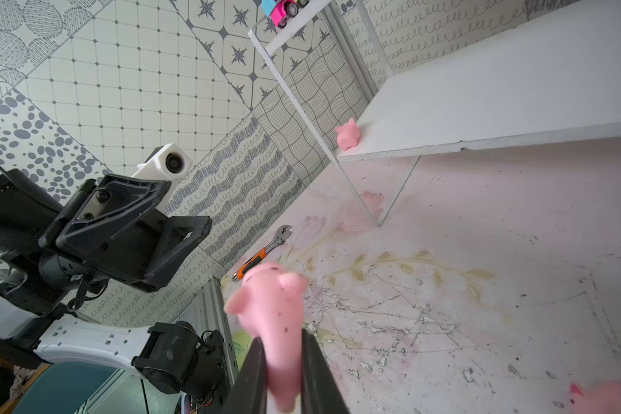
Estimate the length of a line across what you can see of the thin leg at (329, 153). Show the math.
Actual size ≈ 34.2 cm
Endpoints: (249, 30), (373, 222)
Apparent size = √((373 - 249)² + (222 - 30)²) = 229 px
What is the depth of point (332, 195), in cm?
61.8
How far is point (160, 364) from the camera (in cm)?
37.2
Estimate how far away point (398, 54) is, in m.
0.609
